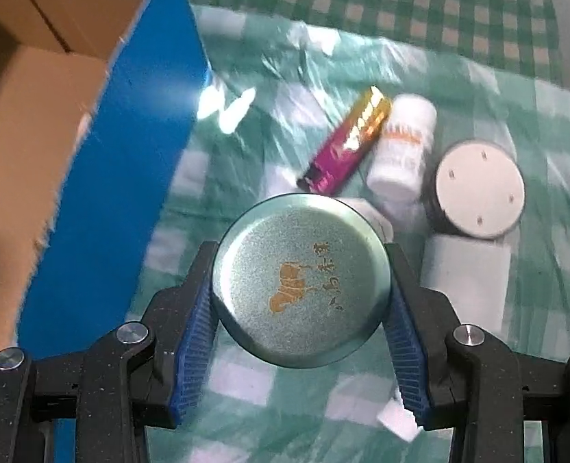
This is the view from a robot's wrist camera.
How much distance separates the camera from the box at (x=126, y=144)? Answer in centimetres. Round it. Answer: 18 cm
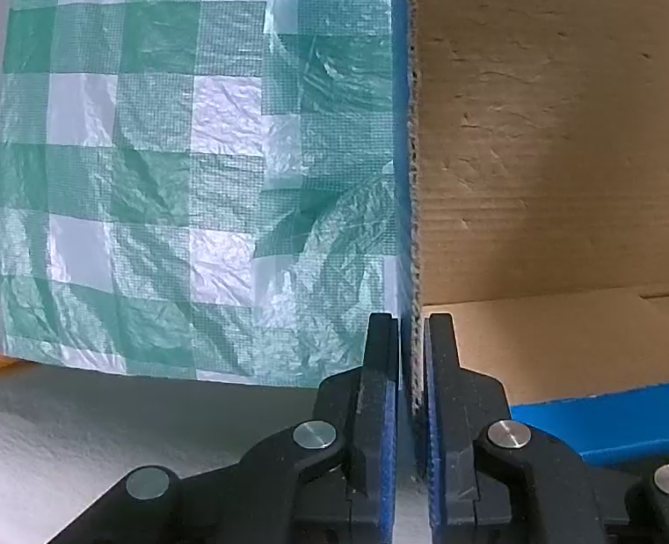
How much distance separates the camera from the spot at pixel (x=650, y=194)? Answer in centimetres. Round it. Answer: 19 cm
